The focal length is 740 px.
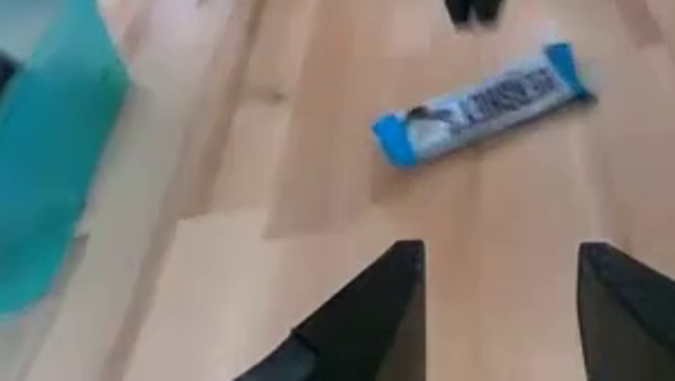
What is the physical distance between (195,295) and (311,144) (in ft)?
0.283

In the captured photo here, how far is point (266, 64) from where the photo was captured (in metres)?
0.399

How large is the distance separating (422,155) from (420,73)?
6.4 cm

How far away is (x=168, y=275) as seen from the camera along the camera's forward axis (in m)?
0.312

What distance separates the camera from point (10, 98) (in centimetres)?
31.7

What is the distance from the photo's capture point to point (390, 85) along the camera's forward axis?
35.1cm

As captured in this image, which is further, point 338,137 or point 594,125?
point 338,137

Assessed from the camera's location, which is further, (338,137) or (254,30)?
(254,30)

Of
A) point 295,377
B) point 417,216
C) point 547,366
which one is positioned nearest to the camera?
point 295,377

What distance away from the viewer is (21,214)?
0.315m

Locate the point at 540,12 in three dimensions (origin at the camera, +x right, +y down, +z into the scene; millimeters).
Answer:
(101, -89, 352)

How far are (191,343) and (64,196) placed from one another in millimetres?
107

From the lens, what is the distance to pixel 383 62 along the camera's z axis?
1.202ft

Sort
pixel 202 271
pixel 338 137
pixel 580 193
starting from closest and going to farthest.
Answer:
pixel 580 193
pixel 202 271
pixel 338 137

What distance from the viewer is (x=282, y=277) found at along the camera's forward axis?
289 mm

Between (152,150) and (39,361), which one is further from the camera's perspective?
(152,150)

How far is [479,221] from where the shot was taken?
275 mm

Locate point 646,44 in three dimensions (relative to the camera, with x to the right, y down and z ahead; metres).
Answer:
(0.138, -0.065, 0.311)

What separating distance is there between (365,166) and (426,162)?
2.7cm

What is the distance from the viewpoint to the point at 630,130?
0.915ft

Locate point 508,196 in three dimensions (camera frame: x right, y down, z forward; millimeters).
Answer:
(66, 2, 278)

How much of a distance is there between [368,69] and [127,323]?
161mm

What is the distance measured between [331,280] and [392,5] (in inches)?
7.21
